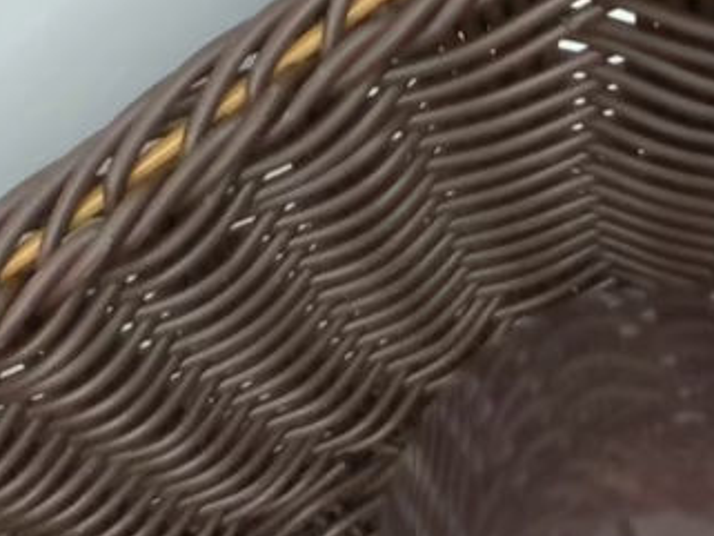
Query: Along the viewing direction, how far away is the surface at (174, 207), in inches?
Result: 7.1
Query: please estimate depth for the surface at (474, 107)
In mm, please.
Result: 192
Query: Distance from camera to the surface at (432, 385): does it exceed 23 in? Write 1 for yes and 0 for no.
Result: 0
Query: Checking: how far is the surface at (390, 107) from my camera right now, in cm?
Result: 18.7
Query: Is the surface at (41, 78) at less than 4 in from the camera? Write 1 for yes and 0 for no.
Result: 0
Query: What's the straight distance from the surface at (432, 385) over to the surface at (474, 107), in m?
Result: 0.065
